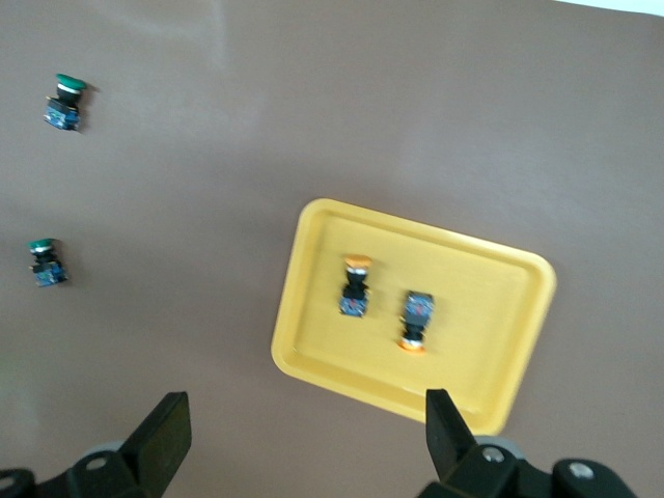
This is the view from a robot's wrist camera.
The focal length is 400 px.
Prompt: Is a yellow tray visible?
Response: Yep.

